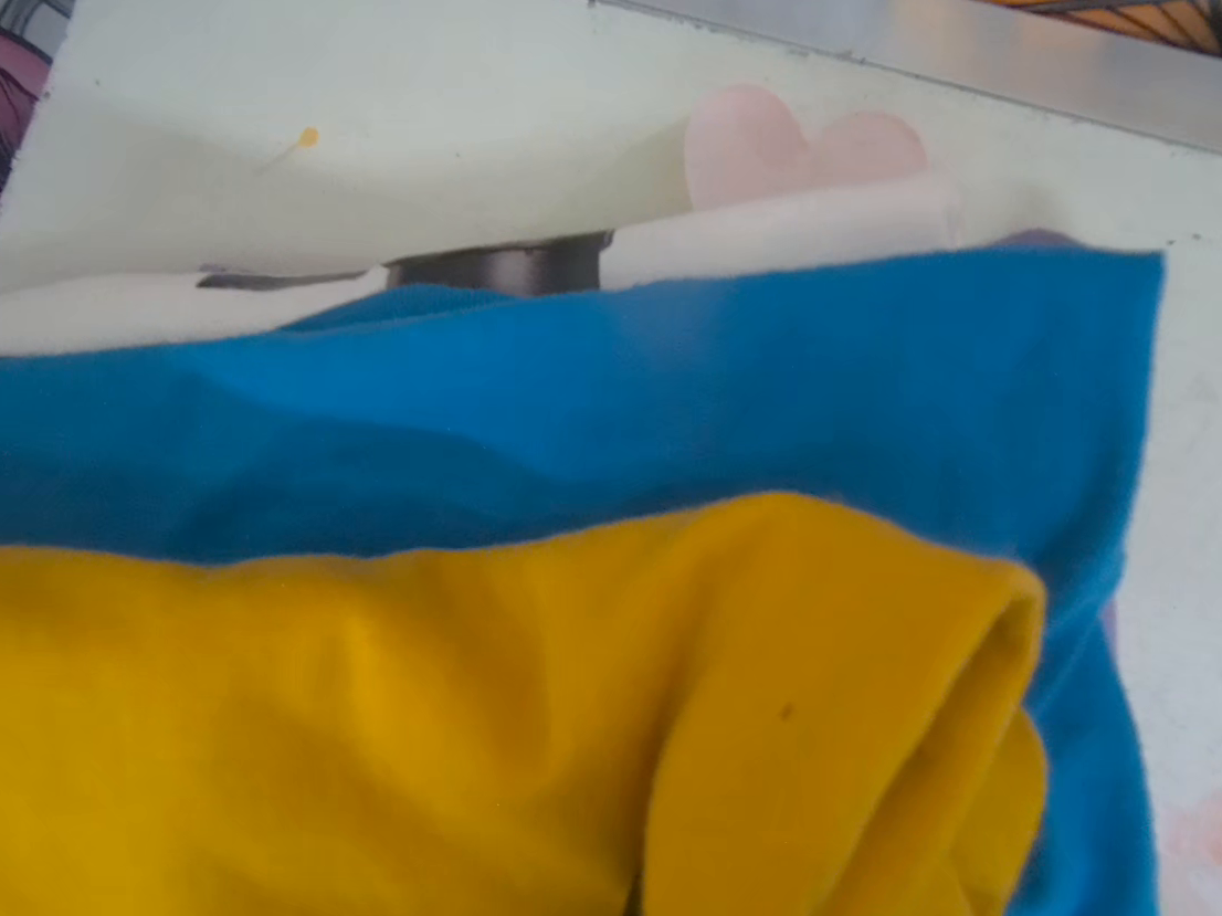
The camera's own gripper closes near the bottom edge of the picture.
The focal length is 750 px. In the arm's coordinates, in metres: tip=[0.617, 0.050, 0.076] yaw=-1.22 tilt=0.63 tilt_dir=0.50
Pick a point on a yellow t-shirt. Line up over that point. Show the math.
Yellow t-shirt: pixel (148, 860)
Where the gripper would land: (723, 795)
Offset right in the picture ≈ -0.060 m
Offset up in the picture ≈ 0.009 m (as if seen from straight overhead; perspective puts the point's pixel below the landing spot)
Picture right, in the arm's axes = (cos(yaw), sin(yaw)) = (cos(-1.22), sin(-1.22)) = (0.344, -0.939)
Picture up, in the arm's axes = (-sin(yaw), cos(yaw)) = (0.939, 0.344)
Move = offset right × picture right + offset up × picture up = -0.060 × (0.344, -0.939) + 0.009 × (0.939, 0.344) = (-0.012, 0.059) m
Target = tip + move = (0.617, 0.050) + (-0.012, 0.059) = (0.605, 0.109) m
Distance to move = √((-0.012)² + 0.059²) = 0.060 m
Lined up before the move (within 0.02 m)? 0.060 ≥ 0.02, so no
